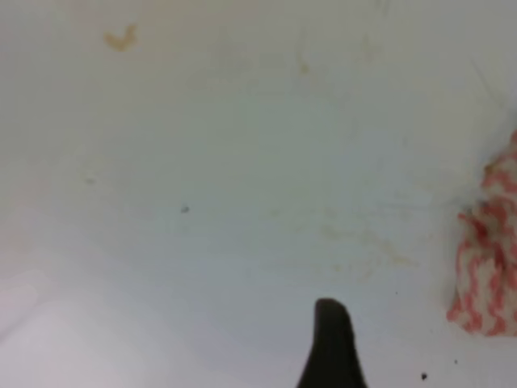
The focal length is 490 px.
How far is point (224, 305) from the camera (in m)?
0.33
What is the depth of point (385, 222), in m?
0.31
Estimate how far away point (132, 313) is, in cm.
35.1
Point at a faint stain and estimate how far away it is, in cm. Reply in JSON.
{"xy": [119, 44], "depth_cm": 34.4}
